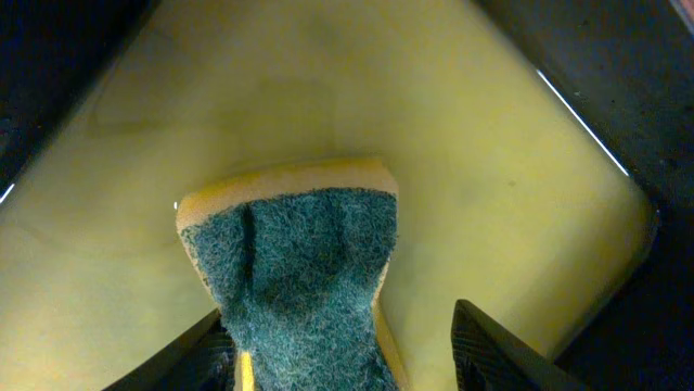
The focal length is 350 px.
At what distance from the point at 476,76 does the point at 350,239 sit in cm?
6.7

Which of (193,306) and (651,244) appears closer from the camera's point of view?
(193,306)

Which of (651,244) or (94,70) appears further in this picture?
(651,244)

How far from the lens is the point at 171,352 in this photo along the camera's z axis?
66 mm

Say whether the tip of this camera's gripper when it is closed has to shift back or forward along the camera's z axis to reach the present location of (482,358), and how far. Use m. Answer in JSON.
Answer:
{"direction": "back", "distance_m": 0.019}

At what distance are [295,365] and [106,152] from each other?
7.5cm

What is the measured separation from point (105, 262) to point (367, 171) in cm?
8.0

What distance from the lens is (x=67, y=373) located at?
0.342ft

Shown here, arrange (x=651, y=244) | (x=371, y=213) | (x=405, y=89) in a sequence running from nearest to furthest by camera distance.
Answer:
(x=371, y=213) < (x=405, y=89) < (x=651, y=244)

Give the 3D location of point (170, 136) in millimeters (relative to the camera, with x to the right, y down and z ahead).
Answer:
(-49, -17, 97)

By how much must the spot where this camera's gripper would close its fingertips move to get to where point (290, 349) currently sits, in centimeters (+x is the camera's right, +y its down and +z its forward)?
(-1.3, 0.3, -1.0)

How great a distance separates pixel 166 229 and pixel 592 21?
12.7cm

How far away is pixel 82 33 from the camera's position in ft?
0.27

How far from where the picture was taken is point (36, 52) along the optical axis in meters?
0.07

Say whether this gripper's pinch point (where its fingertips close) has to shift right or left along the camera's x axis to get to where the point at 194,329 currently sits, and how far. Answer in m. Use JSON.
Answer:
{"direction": "left", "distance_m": 0.032}

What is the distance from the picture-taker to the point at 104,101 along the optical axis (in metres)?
0.09

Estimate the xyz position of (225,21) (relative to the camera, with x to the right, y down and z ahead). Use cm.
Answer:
(-3.3, -4.7, 9.4)

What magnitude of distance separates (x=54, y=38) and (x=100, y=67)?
1.4 centimetres

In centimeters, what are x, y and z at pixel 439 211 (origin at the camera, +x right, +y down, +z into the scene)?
(3.0, 0.5, 11.6)

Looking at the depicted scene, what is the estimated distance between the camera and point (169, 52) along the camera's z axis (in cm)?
9.3

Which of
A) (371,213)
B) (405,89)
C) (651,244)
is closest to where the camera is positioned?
(371,213)

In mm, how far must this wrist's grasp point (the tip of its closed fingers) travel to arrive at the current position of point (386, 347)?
32

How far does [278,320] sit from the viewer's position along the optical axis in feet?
0.27

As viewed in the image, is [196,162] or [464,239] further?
[464,239]

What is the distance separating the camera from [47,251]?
96 mm

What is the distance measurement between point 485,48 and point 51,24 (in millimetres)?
111

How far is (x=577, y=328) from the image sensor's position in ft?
0.43
